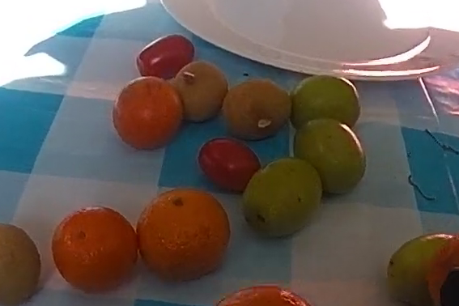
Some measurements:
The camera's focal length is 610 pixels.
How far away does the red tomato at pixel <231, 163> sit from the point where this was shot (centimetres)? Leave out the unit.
24.4

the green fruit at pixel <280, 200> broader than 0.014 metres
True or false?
True

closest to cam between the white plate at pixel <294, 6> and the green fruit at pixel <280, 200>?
green fruit

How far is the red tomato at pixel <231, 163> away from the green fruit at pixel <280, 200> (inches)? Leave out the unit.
1.2

